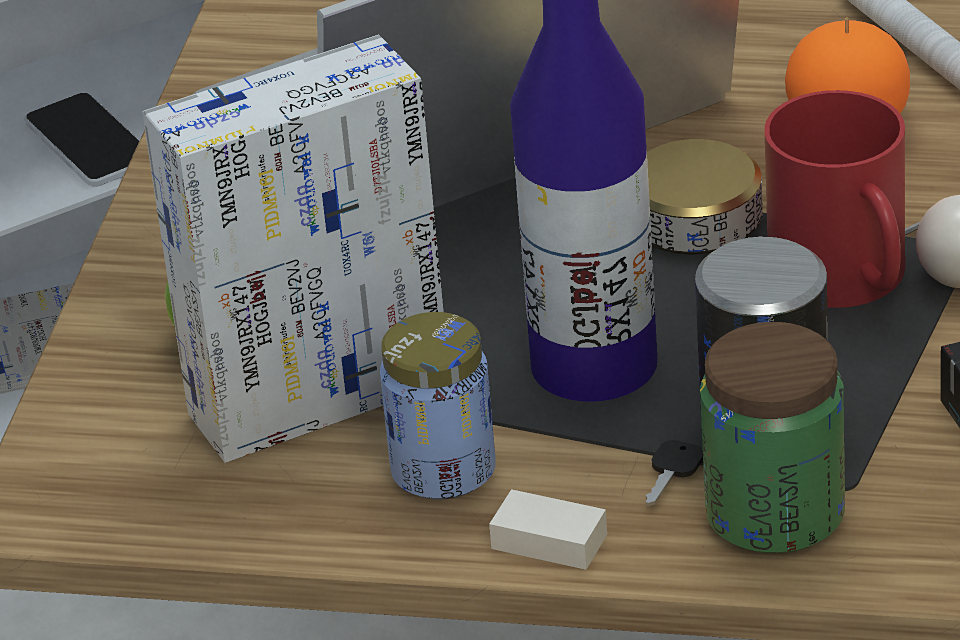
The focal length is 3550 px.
> How far from the camera would you say pixel <559, 364> is?
A) 208 centimeters B) 347 centimeters C) 580 centimeters D) 968 centimeters
A
> What's the distance from my viewpoint to the mug at <840, 189>?
A) 95 centimeters B) 43 centimeters C) 461 centimeters D) 210 centimeters
D
> Judge whether pixel <826, 637> lies more than 300 centimeters away from the camera.
A) Yes B) No
B
> In the actual world, the block at <548, 529> is how far from the jar at <437, 406>?
A) 19 centimeters B) 9 centimeters
B
> what depth is the jar at <437, 406> at
A) 91 centimeters B) 433 centimeters C) 198 centimeters D) 42 centimeters
C
